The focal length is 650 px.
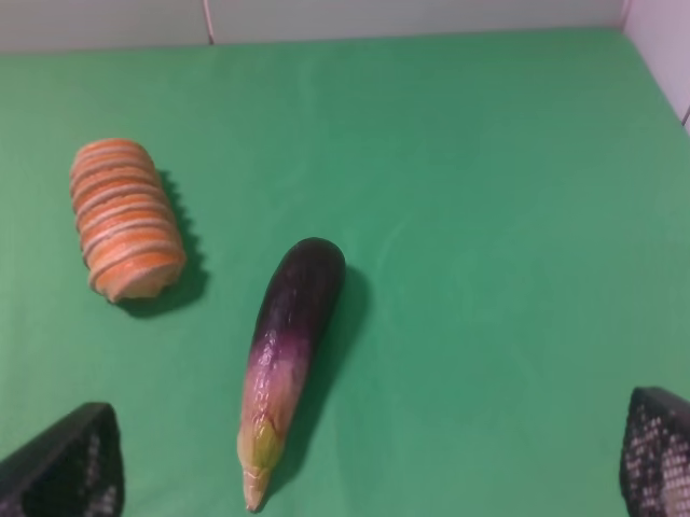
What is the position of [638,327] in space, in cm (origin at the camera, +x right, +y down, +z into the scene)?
(19.4, 4.2, 42.9)

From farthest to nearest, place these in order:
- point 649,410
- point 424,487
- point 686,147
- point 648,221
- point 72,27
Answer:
point 72,27 → point 686,147 → point 648,221 → point 424,487 → point 649,410

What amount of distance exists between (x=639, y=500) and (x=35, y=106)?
23.23 inches

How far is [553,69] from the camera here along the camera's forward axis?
2.078 ft

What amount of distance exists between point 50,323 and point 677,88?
1.819ft

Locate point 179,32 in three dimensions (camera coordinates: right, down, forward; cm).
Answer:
(-15.8, -22.3, 63.5)

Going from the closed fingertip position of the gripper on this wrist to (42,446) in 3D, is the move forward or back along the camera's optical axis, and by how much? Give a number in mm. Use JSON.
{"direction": "back", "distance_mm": 20}

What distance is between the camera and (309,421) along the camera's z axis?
379mm

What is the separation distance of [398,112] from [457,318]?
0.231m

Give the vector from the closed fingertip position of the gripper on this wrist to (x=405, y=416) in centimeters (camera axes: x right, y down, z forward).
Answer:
(3.2, 5.9, 26.3)

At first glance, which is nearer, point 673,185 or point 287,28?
point 673,185

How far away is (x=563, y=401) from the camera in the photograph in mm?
392

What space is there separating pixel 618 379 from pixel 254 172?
30.6 centimetres

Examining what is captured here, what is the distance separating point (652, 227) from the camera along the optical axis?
1.612ft

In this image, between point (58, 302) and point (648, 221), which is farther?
point (648, 221)

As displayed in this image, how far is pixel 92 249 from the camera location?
0.423 metres

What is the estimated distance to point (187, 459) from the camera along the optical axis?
1.189 ft

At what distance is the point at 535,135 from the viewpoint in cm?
56.5

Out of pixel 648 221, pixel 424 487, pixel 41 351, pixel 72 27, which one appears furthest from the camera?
pixel 72 27

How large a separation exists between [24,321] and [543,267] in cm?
35.2

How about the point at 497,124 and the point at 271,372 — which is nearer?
the point at 271,372

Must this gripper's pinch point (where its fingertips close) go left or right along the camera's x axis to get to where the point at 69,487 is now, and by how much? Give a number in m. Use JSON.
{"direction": "left", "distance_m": 0.047}

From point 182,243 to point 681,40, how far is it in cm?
46.7

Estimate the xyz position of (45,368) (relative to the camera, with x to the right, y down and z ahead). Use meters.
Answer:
(-0.181, 0.064, 0.399)

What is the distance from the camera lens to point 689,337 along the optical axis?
424 mm

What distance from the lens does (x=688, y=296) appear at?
17.60 inches

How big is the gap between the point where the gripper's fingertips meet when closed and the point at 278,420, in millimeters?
245
